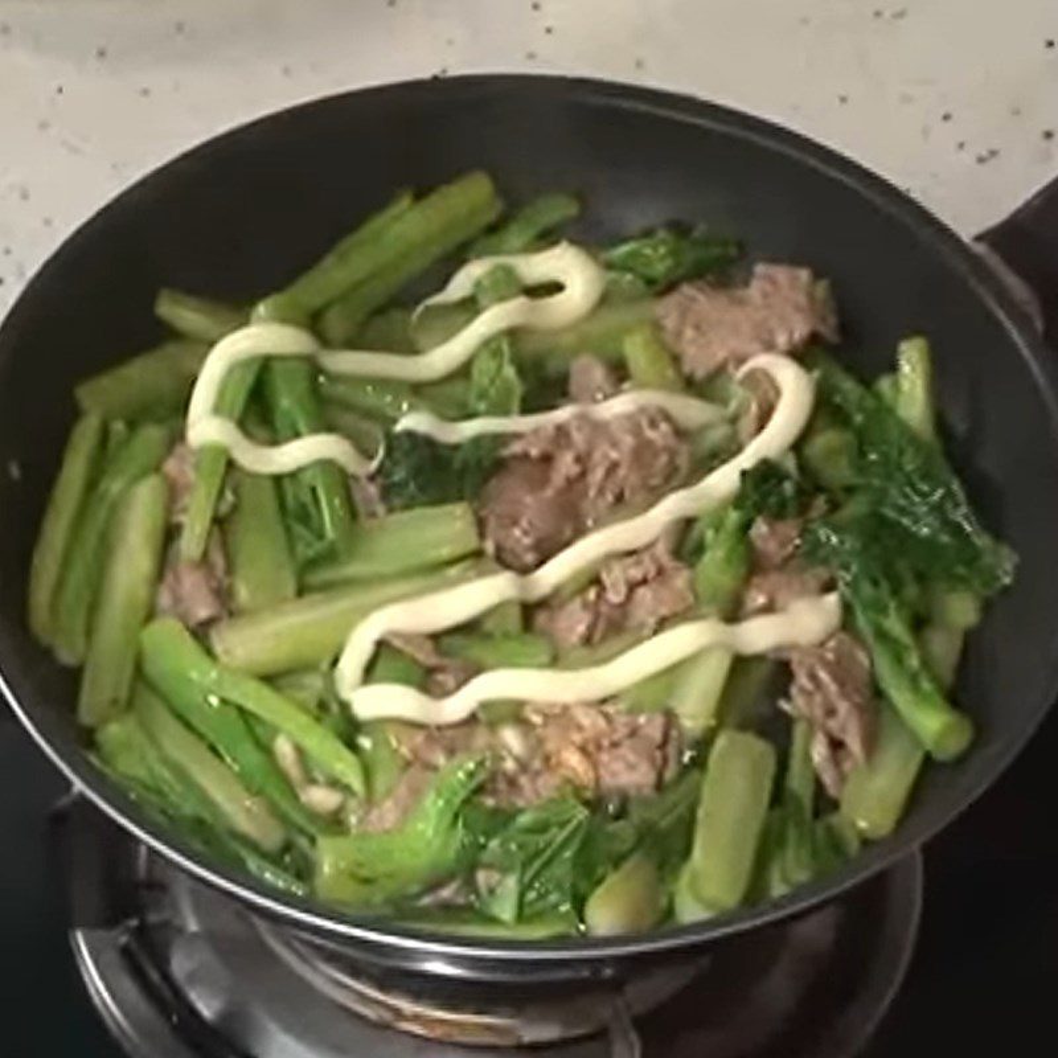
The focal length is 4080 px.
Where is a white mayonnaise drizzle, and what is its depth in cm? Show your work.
Pixel: (607, 673)
Edges: (361, 717), (837, 618)
Span in pixels = sqrt((837 - 361)^2 + (717 - 618)^2) = 486 px
Real span ≈ 12.2 cm
Depth = focal length * real span / span in pixels = 4080 * 12.2 / 486 = 102.4 cm
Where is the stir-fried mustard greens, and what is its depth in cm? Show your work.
Pixel: (517, 575)
Edges: (35, 556), (1000, 589)
Span in pixels = sqrt((1000 - 35)^2 + (589 - 556)^2) = 966 px
Real span ≈ 24.8 cm
Depth = focal length * real span / span in pixels = 4080 * 24.8 / 966 = 104.7 cm
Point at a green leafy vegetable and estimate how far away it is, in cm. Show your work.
Pixel: (914, 493)
Edges: (819, 356), (988, 594)
Span in pixels = sqrt((988 - 819)^2 + (594 - 356)^2) = 292 px
Real span ≈ 7.7 cm
Depth = focal length * real span / span in pixels = 4080 * 7.7 / 292 = 107.6 cm
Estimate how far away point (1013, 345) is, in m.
1.066
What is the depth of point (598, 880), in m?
0.994
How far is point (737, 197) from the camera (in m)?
1.118
